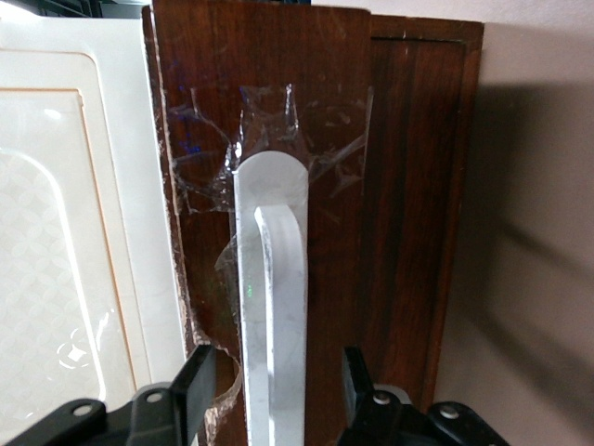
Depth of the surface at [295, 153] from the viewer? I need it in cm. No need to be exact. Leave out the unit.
15
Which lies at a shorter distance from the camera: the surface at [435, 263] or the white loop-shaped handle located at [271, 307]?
white loop-shaped handle located at [271, 307]
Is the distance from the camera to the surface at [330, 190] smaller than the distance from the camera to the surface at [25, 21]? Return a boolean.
true
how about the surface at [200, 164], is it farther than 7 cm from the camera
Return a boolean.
true
